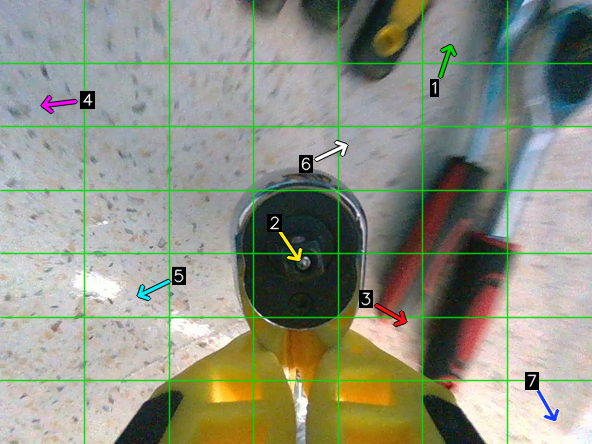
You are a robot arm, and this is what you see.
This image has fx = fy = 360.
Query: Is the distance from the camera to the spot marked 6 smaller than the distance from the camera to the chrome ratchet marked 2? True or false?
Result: False.
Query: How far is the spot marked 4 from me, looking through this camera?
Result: About 11.1 cm.
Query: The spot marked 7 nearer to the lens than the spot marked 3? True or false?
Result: False.
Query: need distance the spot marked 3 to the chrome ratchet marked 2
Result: About 9.5 cm.
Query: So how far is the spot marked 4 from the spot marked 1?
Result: About 13.7 cm.
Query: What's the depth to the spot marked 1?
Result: About 12.7 cm.
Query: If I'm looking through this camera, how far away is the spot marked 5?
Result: About 12.9 cm.
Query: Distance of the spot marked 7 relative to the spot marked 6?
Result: About 17.2 cm.
